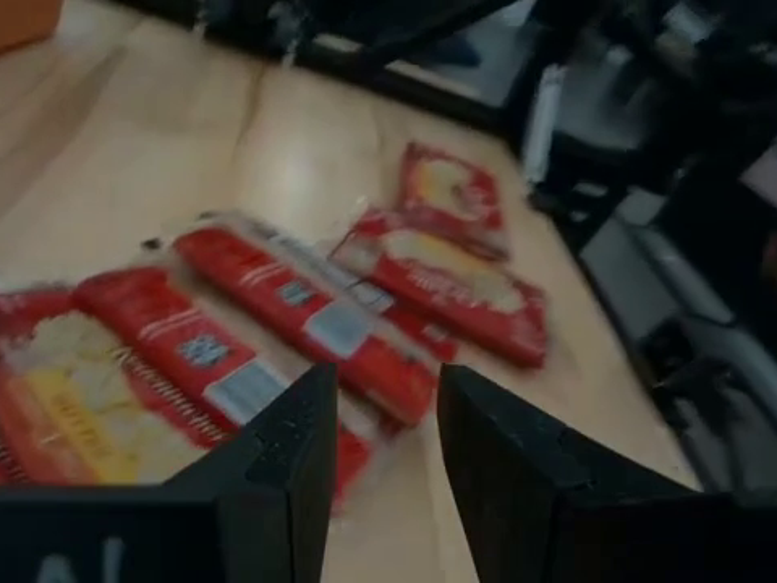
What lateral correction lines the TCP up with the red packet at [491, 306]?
right: 9.7 cm
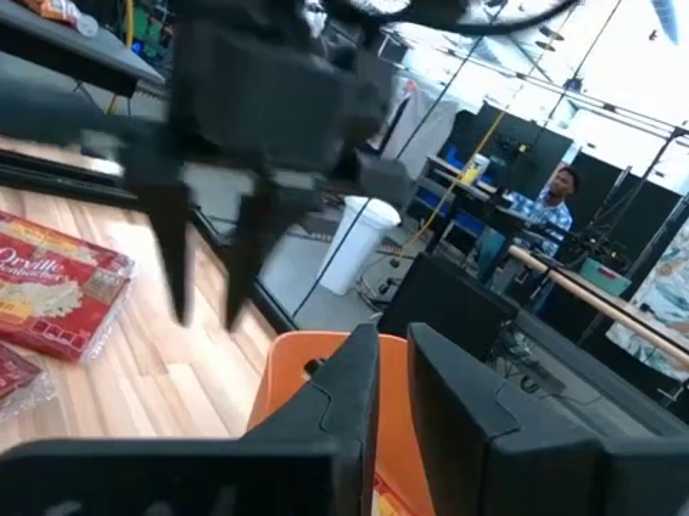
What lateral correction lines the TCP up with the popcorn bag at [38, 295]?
left: 29.5 cm
